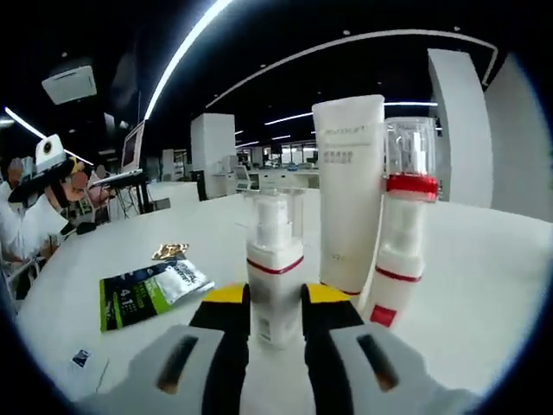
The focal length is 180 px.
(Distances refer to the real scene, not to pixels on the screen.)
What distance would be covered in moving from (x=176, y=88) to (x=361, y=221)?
4226mm

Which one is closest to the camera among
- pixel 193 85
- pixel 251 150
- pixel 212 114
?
pixel 193 85

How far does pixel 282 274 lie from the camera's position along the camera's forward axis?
99mm

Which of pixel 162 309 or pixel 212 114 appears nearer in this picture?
pixel 162 309

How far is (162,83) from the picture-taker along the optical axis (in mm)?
2137

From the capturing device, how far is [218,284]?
0.20m

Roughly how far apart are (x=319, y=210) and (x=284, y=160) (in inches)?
186.62

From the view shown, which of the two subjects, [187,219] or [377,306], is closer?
[377,306]

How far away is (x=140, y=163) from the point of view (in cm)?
66.5

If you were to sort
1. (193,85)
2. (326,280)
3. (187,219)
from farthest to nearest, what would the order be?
(193,85)
(187,219)
(326,280)

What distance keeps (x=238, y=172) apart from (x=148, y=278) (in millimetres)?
3602

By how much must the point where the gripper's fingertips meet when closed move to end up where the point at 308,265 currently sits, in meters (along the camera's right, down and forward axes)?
(0.034, 0.027, 0.113)

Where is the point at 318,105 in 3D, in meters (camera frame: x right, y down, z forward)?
(0.035, -0.084, 0.130)

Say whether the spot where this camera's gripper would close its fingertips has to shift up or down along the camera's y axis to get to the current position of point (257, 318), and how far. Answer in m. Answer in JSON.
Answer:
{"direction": "down", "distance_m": 0.023}

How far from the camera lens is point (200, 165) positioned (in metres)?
4.63

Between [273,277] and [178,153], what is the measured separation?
20.134ft

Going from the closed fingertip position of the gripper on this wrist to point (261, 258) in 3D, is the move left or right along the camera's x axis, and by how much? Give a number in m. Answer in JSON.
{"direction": "left", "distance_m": 0.019}

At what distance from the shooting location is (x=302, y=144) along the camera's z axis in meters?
4.78

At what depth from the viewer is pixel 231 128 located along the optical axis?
466.3 centimetres

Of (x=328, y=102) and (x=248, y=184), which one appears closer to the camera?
(x=328, y=102)

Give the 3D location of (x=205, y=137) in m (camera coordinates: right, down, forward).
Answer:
(-1.871, -1.857, 4.359)

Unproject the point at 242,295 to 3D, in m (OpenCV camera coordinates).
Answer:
(-0.019, 0.051, 0.095)

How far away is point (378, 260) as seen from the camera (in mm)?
85

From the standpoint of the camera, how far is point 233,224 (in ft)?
1.46

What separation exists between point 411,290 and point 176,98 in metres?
4.75

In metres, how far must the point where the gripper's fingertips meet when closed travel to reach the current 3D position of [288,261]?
0.04

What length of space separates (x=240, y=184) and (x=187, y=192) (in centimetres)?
168.9
